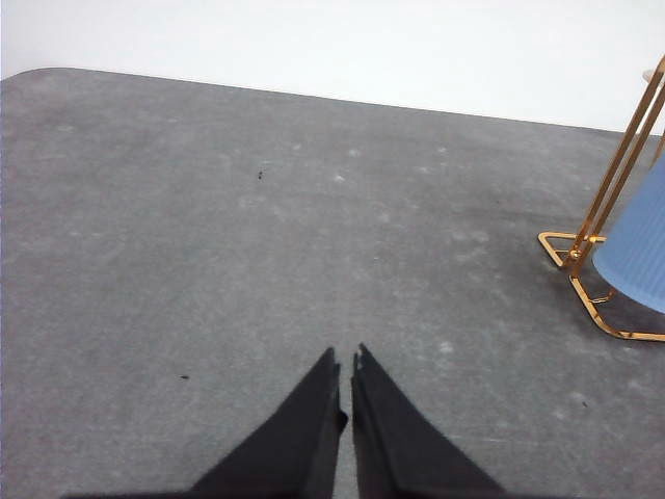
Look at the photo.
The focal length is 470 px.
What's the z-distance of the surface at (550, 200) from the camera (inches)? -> 19.3 in
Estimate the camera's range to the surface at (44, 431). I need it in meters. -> 0.214 m
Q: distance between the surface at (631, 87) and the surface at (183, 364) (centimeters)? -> 72.5 cm
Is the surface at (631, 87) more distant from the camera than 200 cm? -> no
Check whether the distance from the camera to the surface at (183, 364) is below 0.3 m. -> yes
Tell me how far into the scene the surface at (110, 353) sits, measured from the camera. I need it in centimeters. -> 25.6 cm
